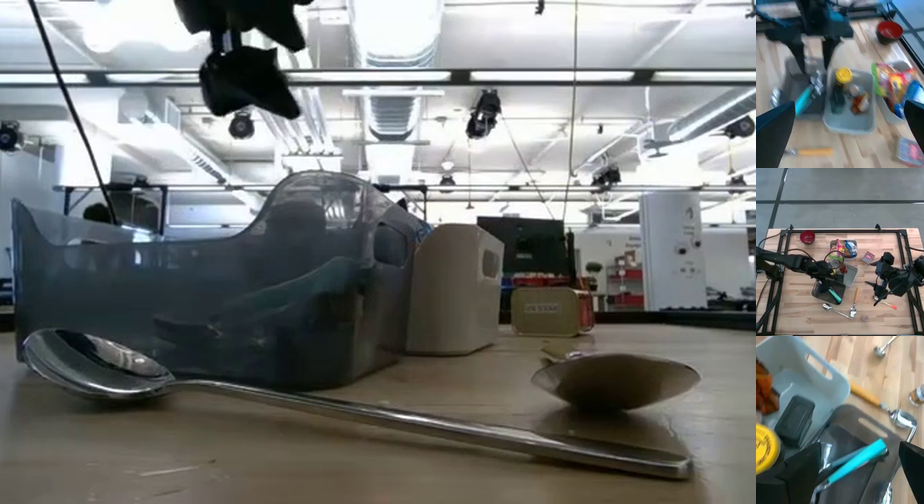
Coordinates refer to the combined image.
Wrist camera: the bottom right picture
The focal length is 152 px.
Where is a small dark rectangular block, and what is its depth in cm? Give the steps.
Location: (794, 420)
Opposite edges: (785, 444), (805, 398)
Size in the image = √((805 − 785)² + (444 − 398)²) = 50 px
Real size ≈ 6.5 cm
Distance = focal length × real size ÷ size in the image = 152 × 6.5 ÷ 50 = 19.8 cm
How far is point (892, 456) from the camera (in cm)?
30.9
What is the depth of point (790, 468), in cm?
6.7
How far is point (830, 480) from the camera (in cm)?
24.5
